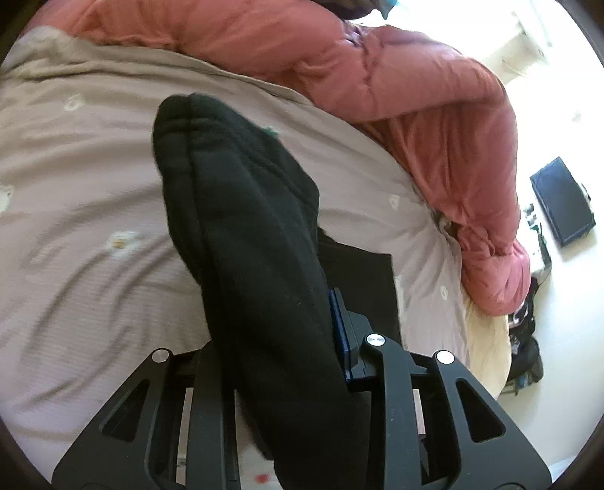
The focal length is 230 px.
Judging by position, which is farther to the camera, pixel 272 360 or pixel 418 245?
pixel 418 245

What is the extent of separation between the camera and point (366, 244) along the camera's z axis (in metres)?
0.353

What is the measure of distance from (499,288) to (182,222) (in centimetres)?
74.4

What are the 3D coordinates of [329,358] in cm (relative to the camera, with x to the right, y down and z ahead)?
(0.9, 3.7, 6.7)

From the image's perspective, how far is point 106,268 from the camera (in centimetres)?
14.9

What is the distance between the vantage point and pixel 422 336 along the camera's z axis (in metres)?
0.345

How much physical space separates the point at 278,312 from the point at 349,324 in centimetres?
3.5

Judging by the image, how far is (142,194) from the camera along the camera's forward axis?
0.188 m

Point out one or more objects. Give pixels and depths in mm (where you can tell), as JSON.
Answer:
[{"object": "dark flat case", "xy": [562, 201]}, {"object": "black garment", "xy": [248, 234], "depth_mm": 69}, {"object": "pink quilt", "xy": [415, 87], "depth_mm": 318}]

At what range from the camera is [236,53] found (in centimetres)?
27.1

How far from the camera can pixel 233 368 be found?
62 mm

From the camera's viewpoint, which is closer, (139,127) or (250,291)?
(250,291)

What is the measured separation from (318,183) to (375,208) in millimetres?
131

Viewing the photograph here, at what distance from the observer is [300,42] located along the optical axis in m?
0.281

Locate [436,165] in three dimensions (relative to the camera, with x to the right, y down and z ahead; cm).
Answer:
(32.0, -17.8, 46.4)

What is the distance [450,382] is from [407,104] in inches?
18.19

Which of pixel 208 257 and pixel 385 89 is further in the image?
pixel 385 89

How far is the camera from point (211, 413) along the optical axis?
4.5 centimetres
